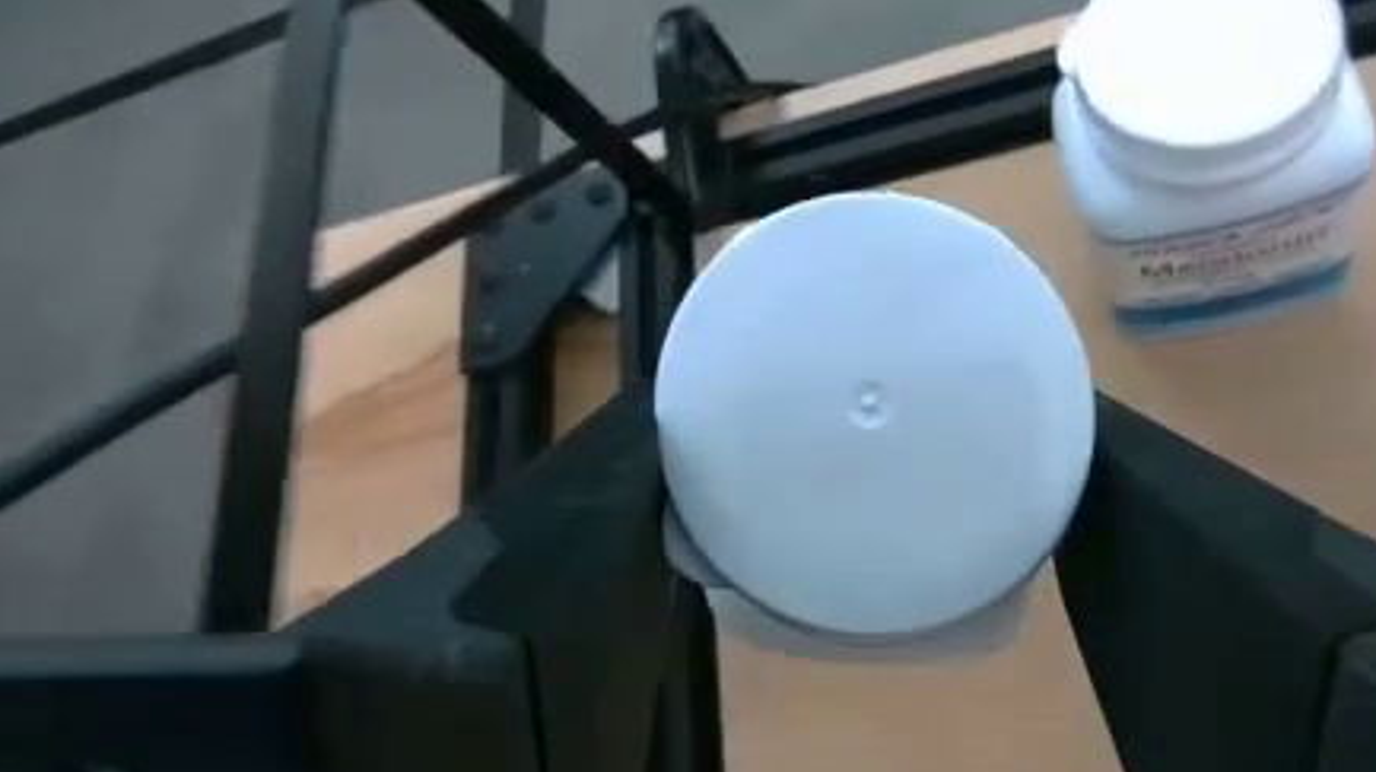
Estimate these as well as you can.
To touch the white cap at pixel (875, 414) and then the white-capped bottle at pixel (1215, 122), should the gripper travel to the left or right?
=> Right
If the white cap at pixel (875, 414) and the white-capped bottle at pixel (1215, 122) are sorted by x with reverse=True, which ends up last, the white-capped bottle at pixel (1215, 122) or the white cap at pixel (875, 414)?
=> The white cap
Would a depth camera at this viewpoint give the white-capped bottle at pixel (1215, 122) a greater depth reading than the white cap at pixel (875, 414)?
=> Yes
If both were the same real size, which would look smaller in the photo: the white-capped bottle at pixel (1215, 122) or the white cap at pixel (875, 414)?
=> The white-capped bottle
With y measured downward from the top of the image, whose center has the higher y number, the white cap at pixel (875, 414) or the white-capped bottle at pixel (1215, 122)?
=> The white cap
